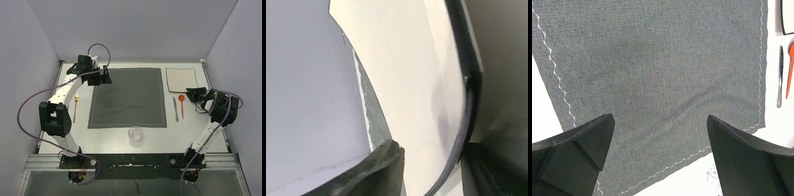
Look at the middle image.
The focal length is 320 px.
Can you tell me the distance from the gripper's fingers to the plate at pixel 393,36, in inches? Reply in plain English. The gap between the jaw tips and the plate at pixel 393,36 is about 2.4 inches.
